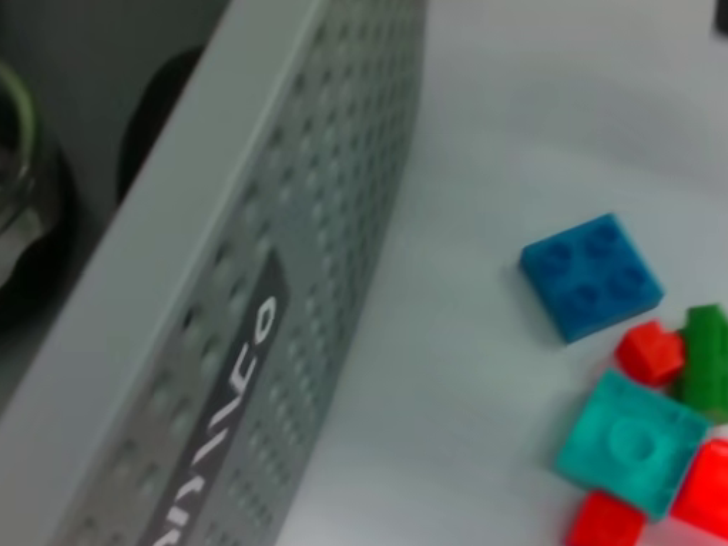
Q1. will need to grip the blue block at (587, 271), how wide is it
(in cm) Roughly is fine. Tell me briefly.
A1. 3 cm

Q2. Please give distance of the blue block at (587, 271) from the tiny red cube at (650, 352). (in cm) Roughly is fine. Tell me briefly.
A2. Approximately 3 cm.

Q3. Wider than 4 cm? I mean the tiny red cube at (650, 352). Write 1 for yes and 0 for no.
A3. 0

